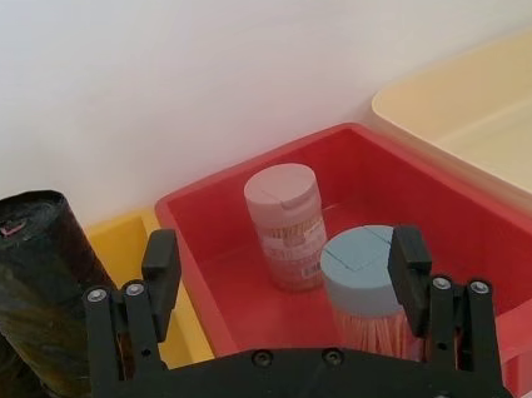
Camera-to-pink-lidded jar located at 284,200 range? [inches] No need to be exact.
about 13 in
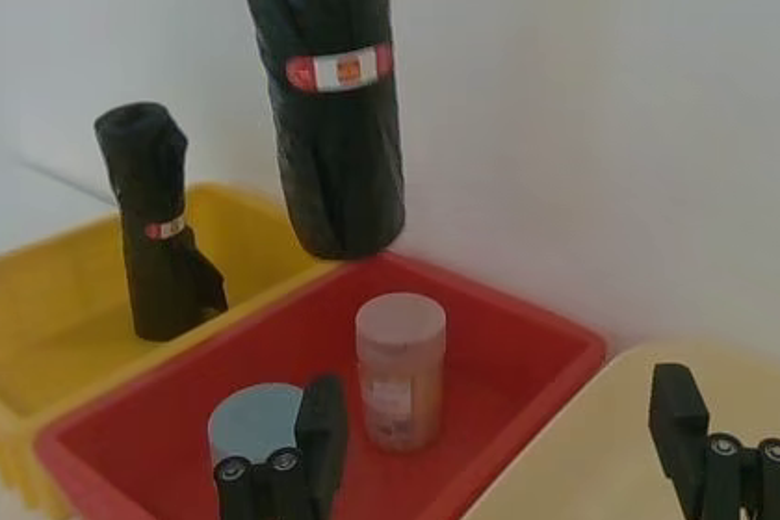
Camera-to-pink-lidded jar located at 398,325 range? [inches] No need to be exact.
about 16 in
